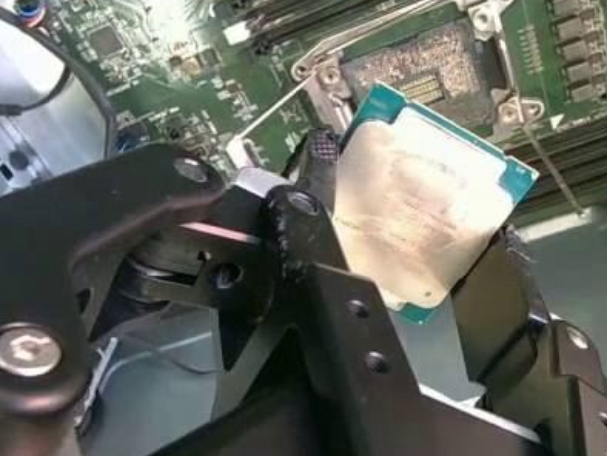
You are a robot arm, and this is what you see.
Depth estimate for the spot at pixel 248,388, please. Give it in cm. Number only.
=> 9.5
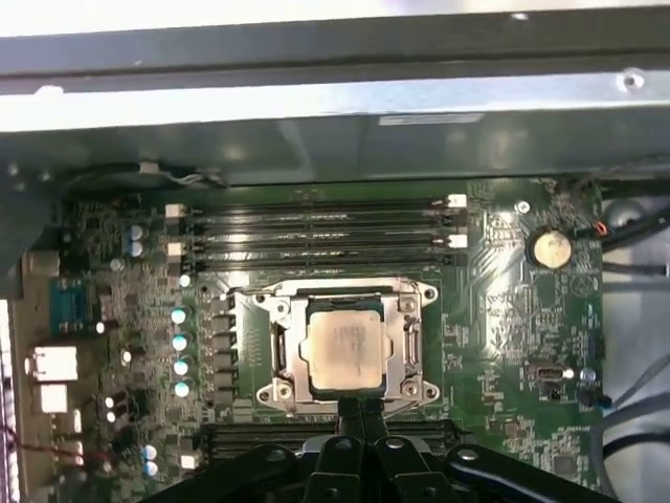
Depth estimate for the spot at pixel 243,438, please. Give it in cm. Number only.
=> 23.4
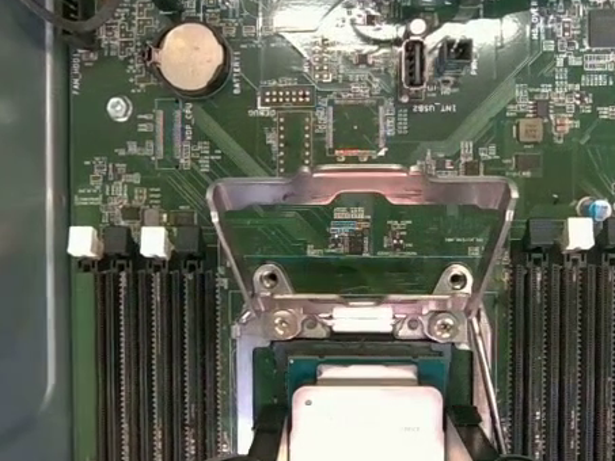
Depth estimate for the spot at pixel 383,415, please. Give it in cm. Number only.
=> 15.0
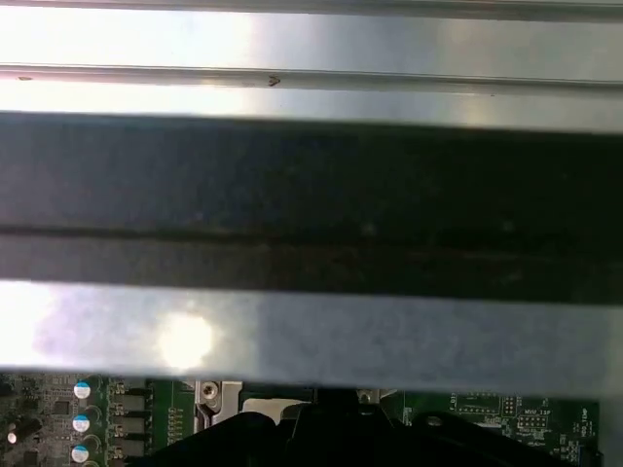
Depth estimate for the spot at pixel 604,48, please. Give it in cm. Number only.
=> 19.6
